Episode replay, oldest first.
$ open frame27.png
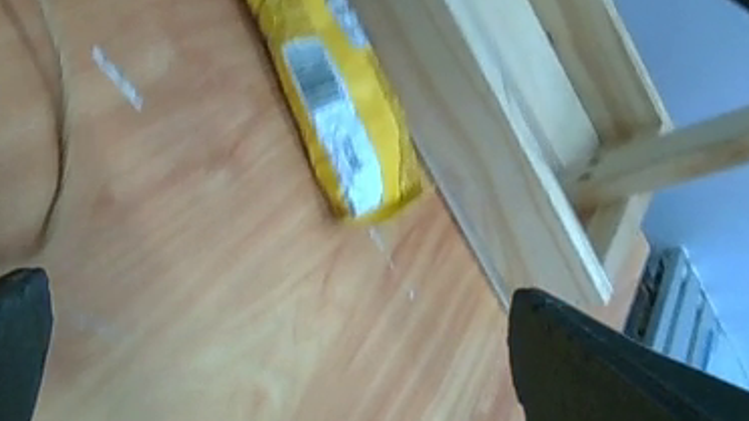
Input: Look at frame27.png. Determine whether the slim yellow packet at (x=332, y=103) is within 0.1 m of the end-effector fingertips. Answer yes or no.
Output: No
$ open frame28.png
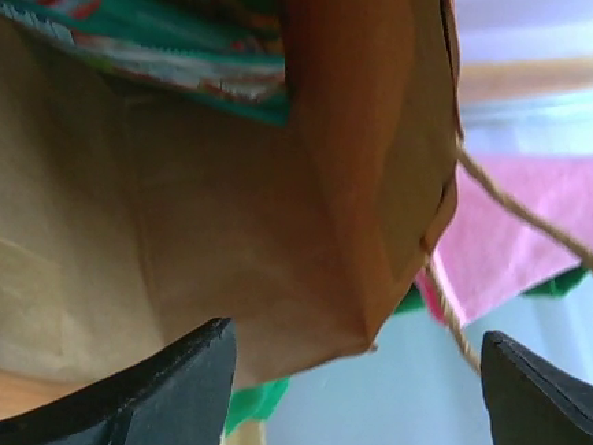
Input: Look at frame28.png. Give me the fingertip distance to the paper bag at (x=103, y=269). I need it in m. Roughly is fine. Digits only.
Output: 0.17
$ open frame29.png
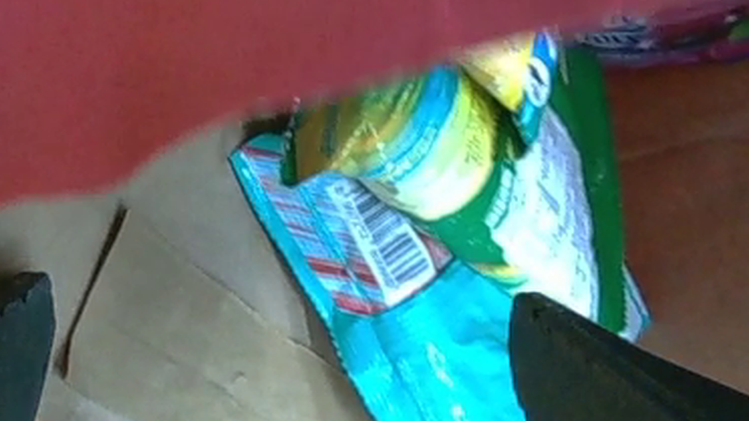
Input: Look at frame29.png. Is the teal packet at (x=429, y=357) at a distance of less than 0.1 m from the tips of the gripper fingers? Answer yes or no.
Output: Yes
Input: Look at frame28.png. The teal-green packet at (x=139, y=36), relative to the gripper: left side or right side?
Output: left
